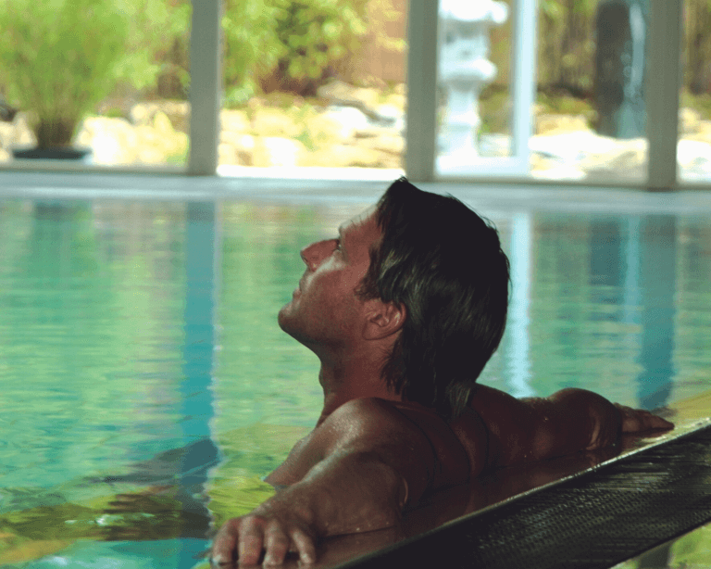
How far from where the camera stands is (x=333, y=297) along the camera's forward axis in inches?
71.7

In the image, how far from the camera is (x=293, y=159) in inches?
548

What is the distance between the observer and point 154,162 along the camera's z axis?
45.0ft

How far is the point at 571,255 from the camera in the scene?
20.8 feet

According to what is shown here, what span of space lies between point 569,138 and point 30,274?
8979mm

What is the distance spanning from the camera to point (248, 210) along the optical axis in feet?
30.5

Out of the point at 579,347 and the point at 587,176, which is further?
the point at 587,176

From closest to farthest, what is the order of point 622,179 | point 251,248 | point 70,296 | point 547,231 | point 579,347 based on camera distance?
point 579,347 → point 70,296 → point 251,248 → point 547,231 → point 622,179

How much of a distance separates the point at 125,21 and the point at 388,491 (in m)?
12.9

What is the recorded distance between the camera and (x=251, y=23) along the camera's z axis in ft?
44.8

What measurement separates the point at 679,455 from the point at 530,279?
3.21 metres

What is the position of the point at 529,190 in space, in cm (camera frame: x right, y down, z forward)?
(173, -94, 1256)

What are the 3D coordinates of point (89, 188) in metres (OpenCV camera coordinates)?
(-2.49, -0.90, 11.80)

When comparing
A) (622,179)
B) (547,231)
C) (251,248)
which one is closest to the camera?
(251,248)

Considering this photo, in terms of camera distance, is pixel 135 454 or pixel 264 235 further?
pixel 264 235

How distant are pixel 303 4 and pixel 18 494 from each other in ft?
40.8

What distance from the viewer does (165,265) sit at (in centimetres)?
543

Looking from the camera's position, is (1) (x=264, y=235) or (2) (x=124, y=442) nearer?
(2) (x=124, y=442)

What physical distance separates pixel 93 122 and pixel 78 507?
12353 millimetres

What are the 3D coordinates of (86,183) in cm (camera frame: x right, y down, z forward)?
(-262, -98, 1229)

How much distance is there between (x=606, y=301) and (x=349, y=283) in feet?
9.78

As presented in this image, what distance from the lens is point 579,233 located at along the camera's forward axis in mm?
7746

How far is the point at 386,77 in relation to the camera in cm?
1366
